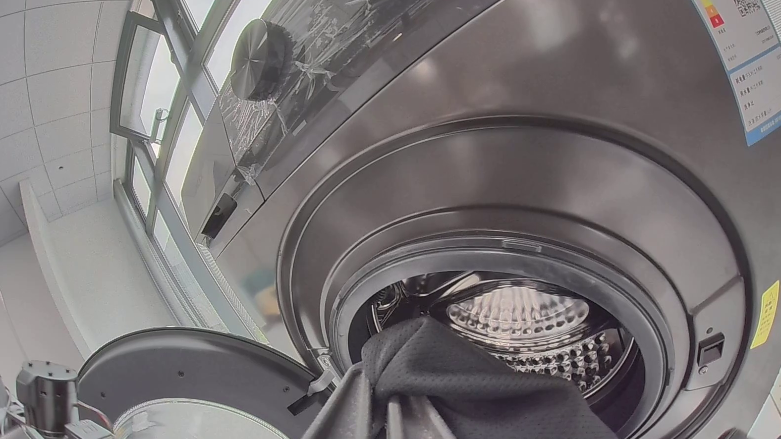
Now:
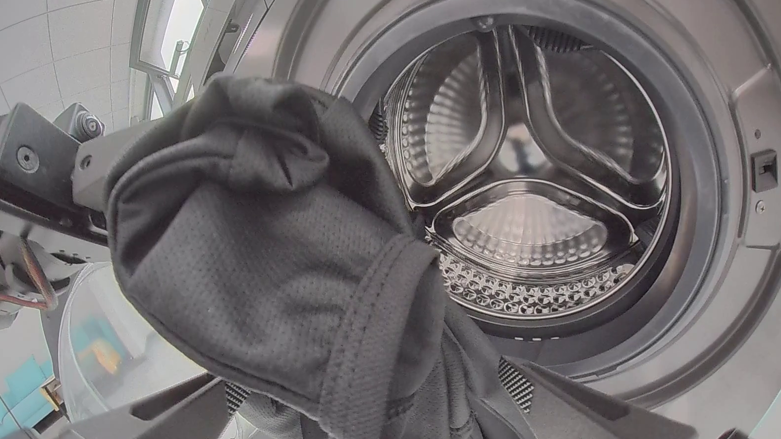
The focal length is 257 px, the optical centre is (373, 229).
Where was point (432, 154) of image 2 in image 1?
hidden
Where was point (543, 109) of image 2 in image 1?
hidden
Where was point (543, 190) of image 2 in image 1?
[528, 281]
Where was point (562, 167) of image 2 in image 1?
hidden
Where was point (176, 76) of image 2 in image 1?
[157, 141]
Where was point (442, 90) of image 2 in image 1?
hidden
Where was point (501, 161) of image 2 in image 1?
hidden
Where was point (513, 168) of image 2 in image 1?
hidden
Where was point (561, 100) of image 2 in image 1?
hidden
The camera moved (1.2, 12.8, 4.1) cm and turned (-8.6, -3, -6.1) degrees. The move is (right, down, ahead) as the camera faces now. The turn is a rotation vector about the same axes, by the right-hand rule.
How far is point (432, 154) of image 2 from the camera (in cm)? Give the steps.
In image 1: hidden, so can't triangulate
Depth by eye ≈ 48.8 cm
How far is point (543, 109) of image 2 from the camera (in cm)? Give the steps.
In image 1: hidden, so can't triangulate
Depth by eye ≈ 31.9 cm
